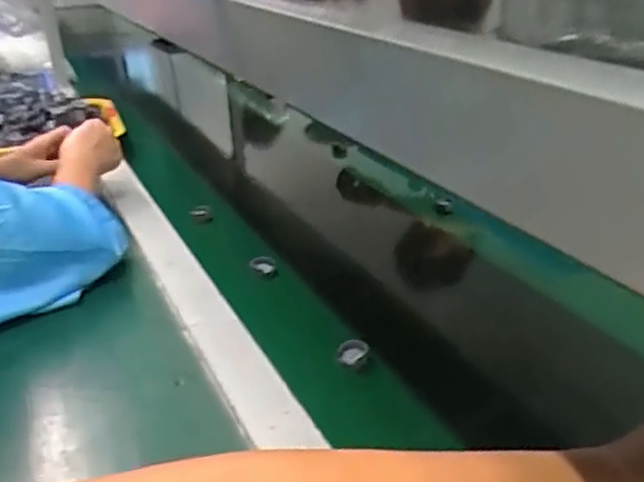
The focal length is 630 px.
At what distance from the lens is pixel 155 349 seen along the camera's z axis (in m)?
0.62

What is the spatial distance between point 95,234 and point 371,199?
599 mm

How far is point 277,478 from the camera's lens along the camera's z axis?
0.28 meters

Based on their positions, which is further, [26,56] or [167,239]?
[26,56]

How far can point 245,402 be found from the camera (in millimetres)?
550

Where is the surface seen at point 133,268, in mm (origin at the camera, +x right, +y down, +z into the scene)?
(-216, 32, 738)

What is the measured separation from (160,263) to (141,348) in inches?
7.57

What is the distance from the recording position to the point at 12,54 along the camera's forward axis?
6.706 feet

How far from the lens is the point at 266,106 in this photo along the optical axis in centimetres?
161.3

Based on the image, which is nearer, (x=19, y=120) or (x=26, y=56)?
(x=19, y=120)

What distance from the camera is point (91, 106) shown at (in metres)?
1.33

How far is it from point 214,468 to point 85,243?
18.60 inches

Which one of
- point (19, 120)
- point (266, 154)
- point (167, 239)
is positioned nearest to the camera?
point (167, 239)

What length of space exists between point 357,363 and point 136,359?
0.21 m

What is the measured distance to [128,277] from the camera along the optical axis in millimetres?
714

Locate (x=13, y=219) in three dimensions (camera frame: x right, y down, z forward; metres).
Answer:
(-0.305, -0.021, 0.641)

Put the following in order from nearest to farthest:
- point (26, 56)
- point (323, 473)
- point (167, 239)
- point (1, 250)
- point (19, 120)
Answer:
point (323, 473) → point (1, 250) → point (167, 239) → point (19, 120) → point (26, 56)

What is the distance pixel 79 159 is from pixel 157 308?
31.5cm

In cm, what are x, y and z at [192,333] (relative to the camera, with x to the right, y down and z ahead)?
(-12.7, 9.1, 62.9)

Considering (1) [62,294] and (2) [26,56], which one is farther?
(2) [26,56]

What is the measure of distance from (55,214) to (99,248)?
5.8 cm

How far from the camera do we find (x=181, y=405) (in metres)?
0.58

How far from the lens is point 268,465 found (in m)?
0.28
